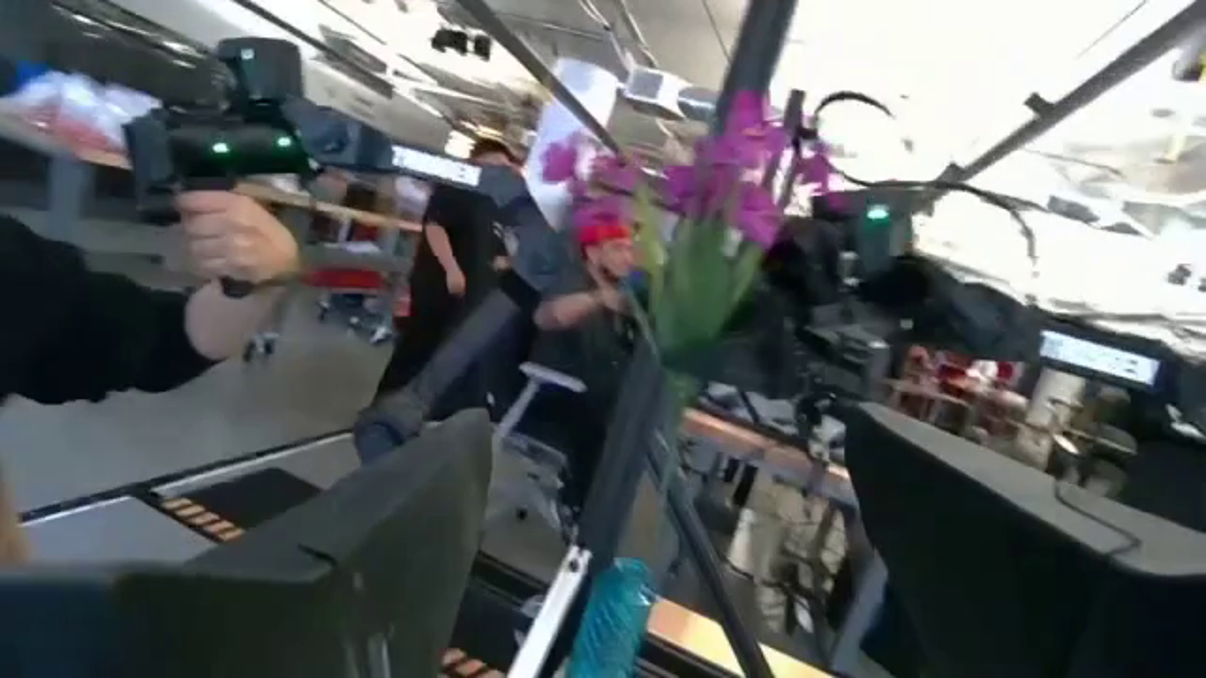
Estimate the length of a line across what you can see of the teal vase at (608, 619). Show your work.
Physical size ≈ 5.8 cm
Edges: (583, 612), (648, 631)
Size in the image = √((648 − 583)² + (631 − 612)²) = 68 px
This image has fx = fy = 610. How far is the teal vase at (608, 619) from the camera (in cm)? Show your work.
Distance from the camera = focal length × physical size / size in the image = 610 × 5.8 / 68 = 52.0 cm
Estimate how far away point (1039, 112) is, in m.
2.507
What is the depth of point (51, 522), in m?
1.821
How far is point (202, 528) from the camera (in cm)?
199.0
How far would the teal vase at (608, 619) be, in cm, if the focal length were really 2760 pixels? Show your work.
Distance from the camera = focal length × physical size / size in the image = 2760 × 5.8 / 68 = 235.4 cm
